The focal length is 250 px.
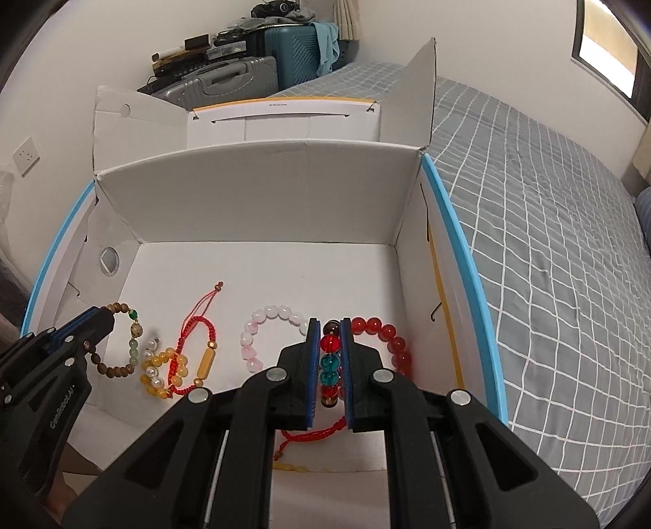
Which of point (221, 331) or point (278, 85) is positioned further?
point (278, 85)

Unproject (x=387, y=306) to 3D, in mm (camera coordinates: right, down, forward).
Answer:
(50, 38, 227)

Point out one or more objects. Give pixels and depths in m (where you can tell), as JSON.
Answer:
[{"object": "grey checked bed cover", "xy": [549, 228]}, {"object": "pink bead bracelet", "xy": [268, 329]}, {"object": "yellow-and-pearl bracelet", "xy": [161, 372]}, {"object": "red bead bracelet", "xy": [387, 337]}, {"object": "brown wooden bead bracelet", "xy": [118, 370]}, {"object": "open white cardboard box", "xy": [261, 195], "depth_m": 0.213}]

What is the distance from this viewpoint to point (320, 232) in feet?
0.83

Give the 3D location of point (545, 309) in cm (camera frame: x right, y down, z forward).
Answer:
(26.7, 5.5, 22.7)

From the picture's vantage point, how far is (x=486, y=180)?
0.40 m

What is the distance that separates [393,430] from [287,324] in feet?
0.56

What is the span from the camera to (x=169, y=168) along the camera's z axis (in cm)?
17.8

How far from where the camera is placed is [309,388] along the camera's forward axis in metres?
0.07

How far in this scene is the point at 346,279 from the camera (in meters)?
0.24

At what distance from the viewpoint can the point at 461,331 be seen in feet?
0.38

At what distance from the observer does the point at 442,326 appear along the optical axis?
0.458ft

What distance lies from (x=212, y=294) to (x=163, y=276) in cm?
7.5

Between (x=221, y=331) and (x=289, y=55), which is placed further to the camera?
(x=289, y=55)

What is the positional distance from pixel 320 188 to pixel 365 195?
39 millimetres

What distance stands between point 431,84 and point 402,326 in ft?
0.71

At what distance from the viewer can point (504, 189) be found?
0.39m

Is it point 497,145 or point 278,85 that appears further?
point 278,85
